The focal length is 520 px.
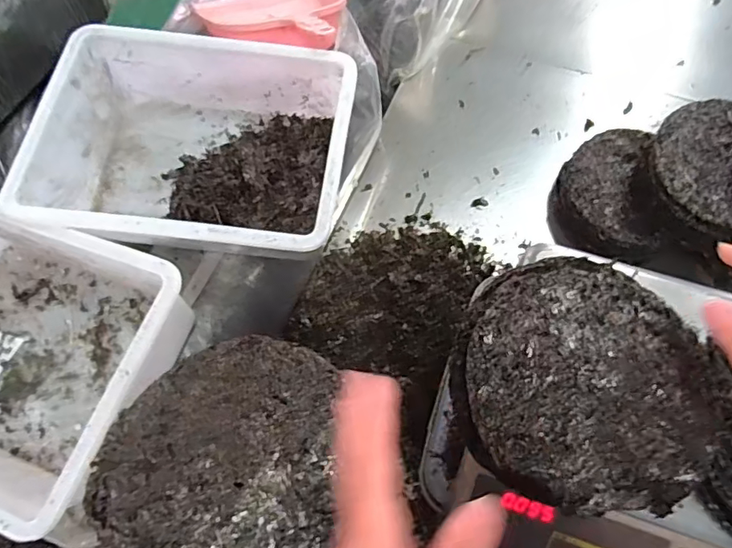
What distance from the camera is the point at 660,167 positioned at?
67.6cm

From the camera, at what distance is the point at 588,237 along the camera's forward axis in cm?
77.8

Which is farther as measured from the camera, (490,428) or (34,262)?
(34,262)

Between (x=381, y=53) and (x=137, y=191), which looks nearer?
(x=137, y=191)

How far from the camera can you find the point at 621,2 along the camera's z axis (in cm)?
102.8

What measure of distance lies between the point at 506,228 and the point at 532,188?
90mm

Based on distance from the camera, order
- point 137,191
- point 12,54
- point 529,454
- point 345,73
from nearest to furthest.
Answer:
point 529,454
point 345,73
point 137,191
point 12,54

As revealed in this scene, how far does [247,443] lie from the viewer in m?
0.400

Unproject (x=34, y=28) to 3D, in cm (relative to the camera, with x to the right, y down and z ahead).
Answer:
(-66.8, -50.0, 111.5)

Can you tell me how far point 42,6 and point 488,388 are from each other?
3.975 ft

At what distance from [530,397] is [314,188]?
0.356 m

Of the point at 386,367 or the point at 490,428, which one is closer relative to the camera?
the point at 490,428

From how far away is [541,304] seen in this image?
43.7cm

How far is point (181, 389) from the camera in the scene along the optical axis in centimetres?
42.3

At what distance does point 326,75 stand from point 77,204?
36.0 cm

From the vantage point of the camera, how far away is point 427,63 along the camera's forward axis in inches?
41.74

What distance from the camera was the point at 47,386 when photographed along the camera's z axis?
2.163 feet

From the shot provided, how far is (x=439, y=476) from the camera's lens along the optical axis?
1.890ft

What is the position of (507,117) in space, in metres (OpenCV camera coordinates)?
(0.264, -0.291, 0.941)

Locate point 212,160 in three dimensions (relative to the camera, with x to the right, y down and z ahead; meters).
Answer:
(-0.206, -0.155, 0.723)

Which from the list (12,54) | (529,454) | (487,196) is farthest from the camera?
(12,54)

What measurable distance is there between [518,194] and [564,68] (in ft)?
0.990

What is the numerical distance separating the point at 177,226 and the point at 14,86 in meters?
0.805
